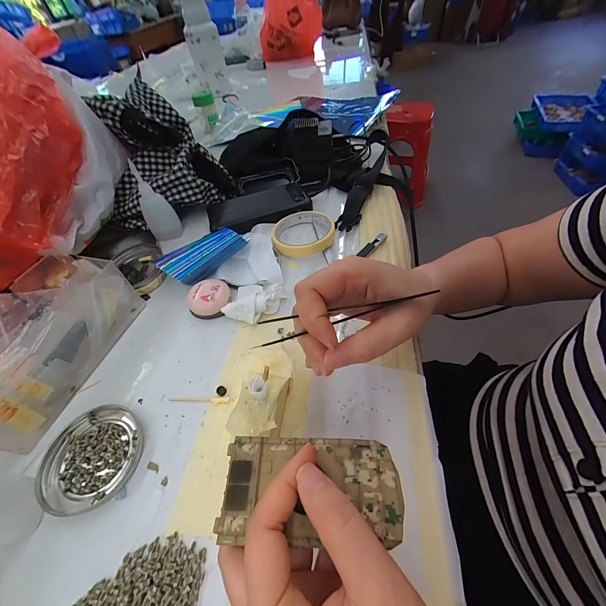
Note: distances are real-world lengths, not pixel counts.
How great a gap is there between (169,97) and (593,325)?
4.096 ft

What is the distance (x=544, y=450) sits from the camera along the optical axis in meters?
0.22

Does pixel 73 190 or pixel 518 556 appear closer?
pixel 518 556

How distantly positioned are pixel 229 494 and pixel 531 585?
0.29 meters

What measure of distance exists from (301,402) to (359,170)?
1.290ft

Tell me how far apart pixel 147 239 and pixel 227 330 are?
236 millimetres

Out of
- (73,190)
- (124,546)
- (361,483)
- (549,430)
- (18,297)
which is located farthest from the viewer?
(73,190)

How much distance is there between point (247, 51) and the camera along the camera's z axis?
1220 millimetres

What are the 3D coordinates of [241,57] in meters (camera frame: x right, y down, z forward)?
(-0.292, -1.157, 1.283)

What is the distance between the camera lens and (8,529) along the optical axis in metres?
0.19

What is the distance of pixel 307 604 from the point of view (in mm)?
114

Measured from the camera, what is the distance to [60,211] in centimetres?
31.6

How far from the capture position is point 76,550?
195mm

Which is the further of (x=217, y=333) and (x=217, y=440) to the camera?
(x=217, y=333)

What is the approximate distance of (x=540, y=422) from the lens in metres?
0.23

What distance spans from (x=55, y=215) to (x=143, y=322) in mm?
154

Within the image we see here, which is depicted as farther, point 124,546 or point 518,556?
point 518,556

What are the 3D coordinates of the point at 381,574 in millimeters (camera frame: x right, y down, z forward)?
(31, 109, 109)

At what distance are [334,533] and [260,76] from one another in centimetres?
156.9

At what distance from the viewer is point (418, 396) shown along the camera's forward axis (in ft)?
0.81

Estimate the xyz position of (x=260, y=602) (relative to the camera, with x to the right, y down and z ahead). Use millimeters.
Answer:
(-17, 121, 110)

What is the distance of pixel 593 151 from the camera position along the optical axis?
5.221ft

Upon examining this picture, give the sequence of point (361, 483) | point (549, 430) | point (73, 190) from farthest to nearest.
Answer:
1. point (73, 190)
2. point (549, 430)
3. point (361, 483)
